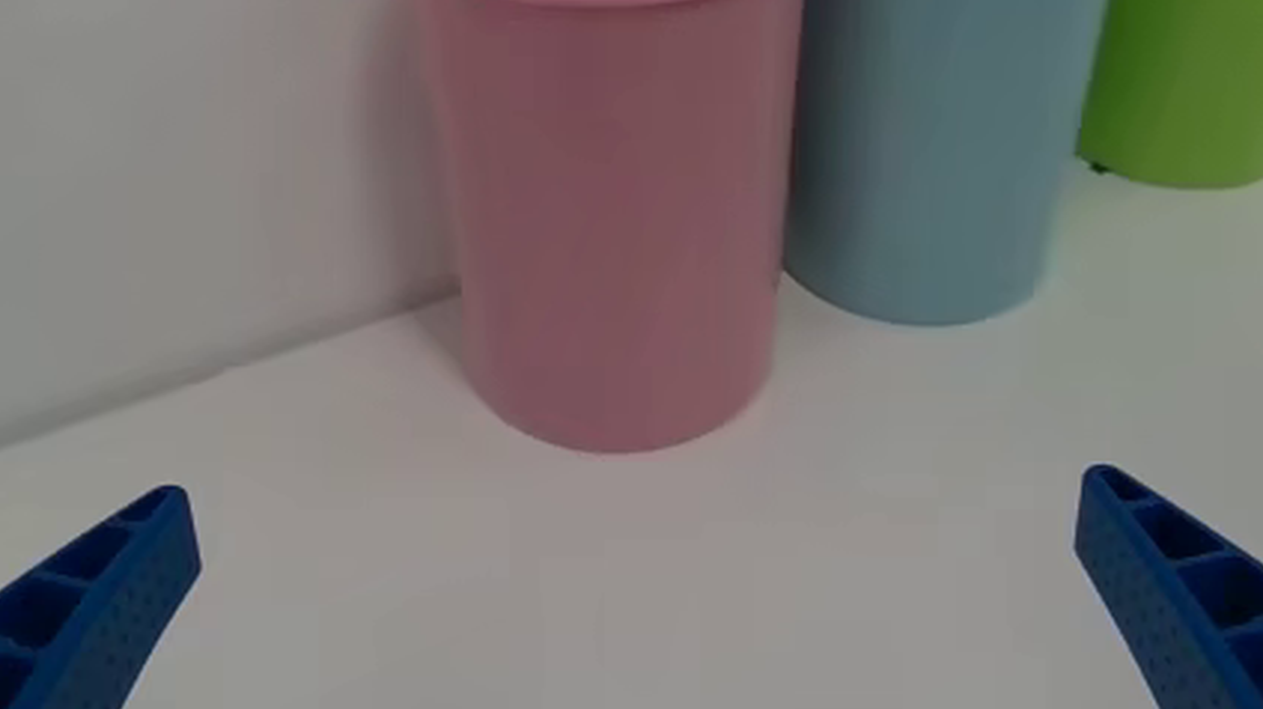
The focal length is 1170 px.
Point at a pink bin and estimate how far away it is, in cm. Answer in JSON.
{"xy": [615, 165], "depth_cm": 44.6}
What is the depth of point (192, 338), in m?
0.56
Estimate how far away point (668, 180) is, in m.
0.45
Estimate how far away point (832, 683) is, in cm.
42.4
